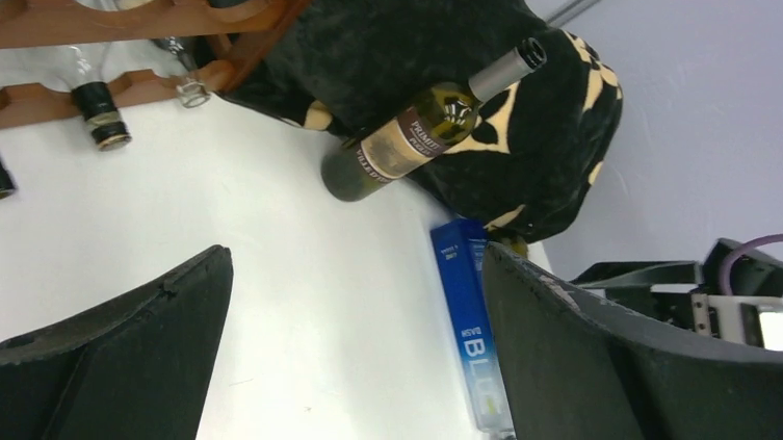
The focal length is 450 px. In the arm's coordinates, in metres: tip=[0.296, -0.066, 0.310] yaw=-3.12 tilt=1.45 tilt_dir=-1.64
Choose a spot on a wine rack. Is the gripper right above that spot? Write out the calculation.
Wine rack: pixel (36, 19)
Spot straight below the gripper: (127, 369)
Error right in the picture ≈ -0.128 m
Error up in the picture ≈ 0.169 m
Picture right, in the arm's axes = (cos(yaw), sin(yaw)) = (cos(-3.12), sin(-3.12)) = (-1.000, -0.022)
Picture up, in the arm's axes = (-sin(yaw), cos(yaw)) = (0.022, -1.000)
Move = error right * picture right + error up * picture up = -0.128 * (-1.000, -0.022) + 0.169 * (0.022, -1.000) = (0.132, -0.166) m
Goal = tip + move = (0.296, -0.066) + (0.132, -0.166) = (0.428, -0.232) m
Distance to move = sqrt(0.132^2 + (-0.166)^2) = 0.212 m
Lined up (within 0.02 m)? 0.212 >= 0.02, so no
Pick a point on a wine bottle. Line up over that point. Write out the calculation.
Wine bottle: pixel (376, 158)
Spot straight below the gripper: (127, 369)
Error right in the picture ≈ 0.185 m
Error up in the picture ≈ 0.227 m
Picture right, in the arm's axes = (cos(yaw), sin(yaw)) = (cos(-3.12), sin(-3.12)) = (-1.000, -0.022)
Picture up, in the arm's axes = (-sin(yaw), cos(yaw)) = (0.022, -1.000)
Move = error right * picture right + error up * picture up = 0.185 * (-1.000, -0.022) + 0.227 * (0.022, -1.000) = (-0.180, -0.231) m
Goal = tip + move = (0.296, -0.066) + (-0.180, -0.231) = (0.116, -0.297) m
Distance to move = sqrt((-0.180)^2 + (-0.231)^2) = 0.293 m
Lined up already (within 0.02 m)? 0.293 >= 0.02, so no
